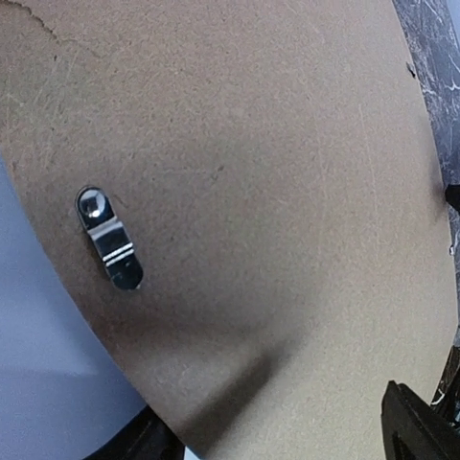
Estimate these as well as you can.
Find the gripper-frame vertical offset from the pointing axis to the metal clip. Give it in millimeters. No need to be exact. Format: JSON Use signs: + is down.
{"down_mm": -59}
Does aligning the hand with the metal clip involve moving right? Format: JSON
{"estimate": false}
